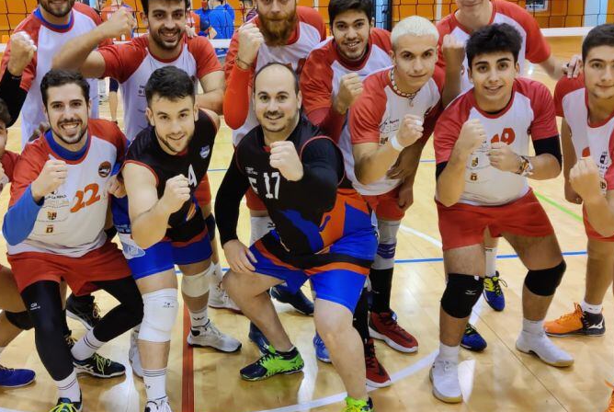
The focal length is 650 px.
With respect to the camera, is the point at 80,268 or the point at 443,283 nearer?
the point at 80,268

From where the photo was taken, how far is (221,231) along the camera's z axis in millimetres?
3166

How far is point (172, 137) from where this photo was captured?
9.15 ft

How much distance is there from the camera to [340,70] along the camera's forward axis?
10.7 ft

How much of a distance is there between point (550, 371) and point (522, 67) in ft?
5.41

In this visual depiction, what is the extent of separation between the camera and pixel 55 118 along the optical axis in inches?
109

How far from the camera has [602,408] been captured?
3136 millimetres

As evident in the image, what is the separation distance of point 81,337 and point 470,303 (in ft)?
6.96

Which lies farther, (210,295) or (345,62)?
(210,295)

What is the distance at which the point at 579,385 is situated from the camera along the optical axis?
3.32 meters

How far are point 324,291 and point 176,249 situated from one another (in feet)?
2.73

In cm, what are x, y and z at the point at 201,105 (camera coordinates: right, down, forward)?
(-56, -53, 336)

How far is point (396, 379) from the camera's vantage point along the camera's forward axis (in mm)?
3378

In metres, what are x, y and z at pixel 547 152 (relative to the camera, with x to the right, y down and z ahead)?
(1.13, -0.26, 3.13)

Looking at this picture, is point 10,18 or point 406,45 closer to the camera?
point 406,45

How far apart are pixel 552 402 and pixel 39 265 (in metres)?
2.50

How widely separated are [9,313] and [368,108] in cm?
200

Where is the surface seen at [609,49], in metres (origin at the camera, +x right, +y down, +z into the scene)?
(1.27, -0.66, 2.78)

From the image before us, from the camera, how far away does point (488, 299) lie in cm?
413

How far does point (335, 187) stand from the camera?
9.09 feet

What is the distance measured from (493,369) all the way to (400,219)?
92 centimetres

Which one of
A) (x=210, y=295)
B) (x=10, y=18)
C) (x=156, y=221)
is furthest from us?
(x=10, y=18)

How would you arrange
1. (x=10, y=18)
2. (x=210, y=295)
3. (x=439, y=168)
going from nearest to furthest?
(x=439, y=168) < (x=210, y=295) < (x=10, y=18)
